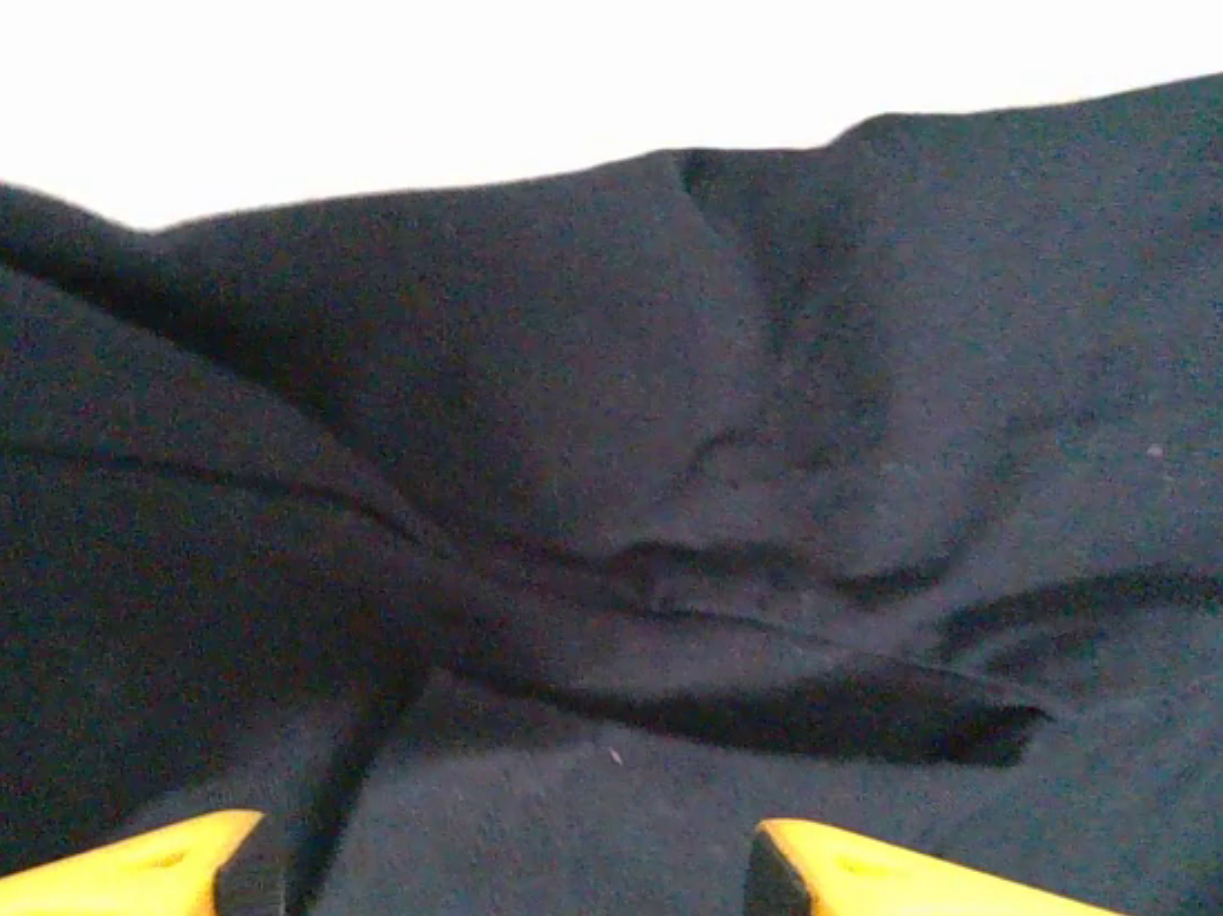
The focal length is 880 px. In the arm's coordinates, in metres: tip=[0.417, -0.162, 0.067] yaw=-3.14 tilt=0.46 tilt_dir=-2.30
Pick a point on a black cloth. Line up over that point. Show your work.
Black cloth: pixel (537, 533)
Spot straight below the gripper: (415, 718)
Gap right in the image: about 0.018 m
Gap up in the image: about 0.030 m
Image right, in the arm's axes = (cos(yaw), sin(yaw)) = (cos(-3.14), sin(-3.14)) = (-1.000, -0.002)
Image up, in the arm's axes = (-sin(yaw), cos(yaw)) = (0.002, -1.000)
Move = gap right * image right + gap up * image up = 0.018 * (-1.000, -0.002) + 0.030 * (0.002, -1.000) = (-0.018, -0.030) m
Target = tip + move = (0.417, -0.162) + (-0.018, -0.030) = (0.399, -0.192) m
Length of the move = sqrt((-0.018)^2 + (-0.030)^2) = 0.035 m
Lined up already (within 0.02 m)? 0.035 >= 0.02, so no
